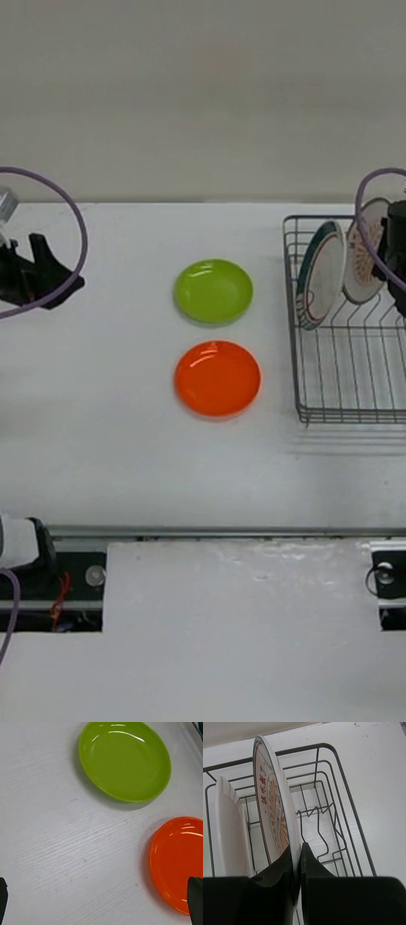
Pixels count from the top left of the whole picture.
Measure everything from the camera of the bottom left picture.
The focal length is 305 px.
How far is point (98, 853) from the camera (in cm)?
41.7
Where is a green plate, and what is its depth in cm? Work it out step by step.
Position in the image: (125, 756)
Edge pixels: (85, 727), (164, 789)
Apparent span = sqrt((164 - 85)^2 + (789 - 727)^2) = 100 px
Real span ≈ 15.0 cm
Depth = focal length * real span / apparent span = 305 * 15.0 / 100 = 45.8 cm
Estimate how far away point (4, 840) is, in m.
0.381
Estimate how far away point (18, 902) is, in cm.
36.5
